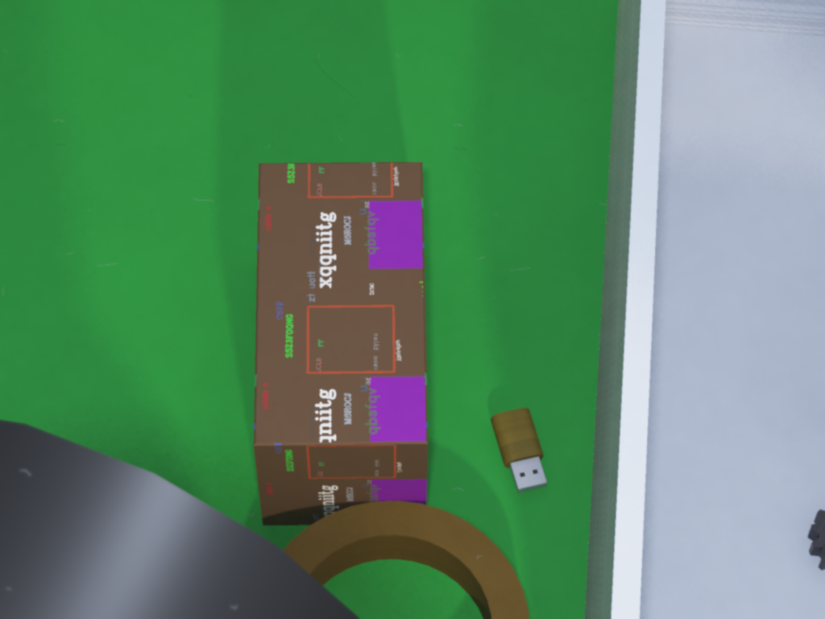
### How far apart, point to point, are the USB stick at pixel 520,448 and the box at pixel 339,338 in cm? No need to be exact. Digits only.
10

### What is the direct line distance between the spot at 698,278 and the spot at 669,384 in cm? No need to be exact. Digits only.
5

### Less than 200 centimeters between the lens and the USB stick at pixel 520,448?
Yes.

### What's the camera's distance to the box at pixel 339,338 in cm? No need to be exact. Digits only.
92

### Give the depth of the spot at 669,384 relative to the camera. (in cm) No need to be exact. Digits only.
99

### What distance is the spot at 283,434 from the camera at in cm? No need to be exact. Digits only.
90

